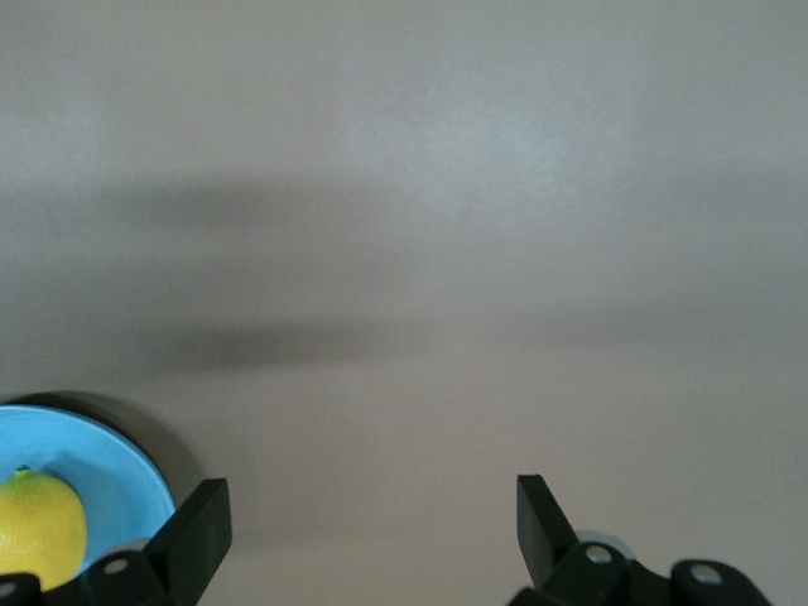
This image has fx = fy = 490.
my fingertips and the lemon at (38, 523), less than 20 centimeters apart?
no
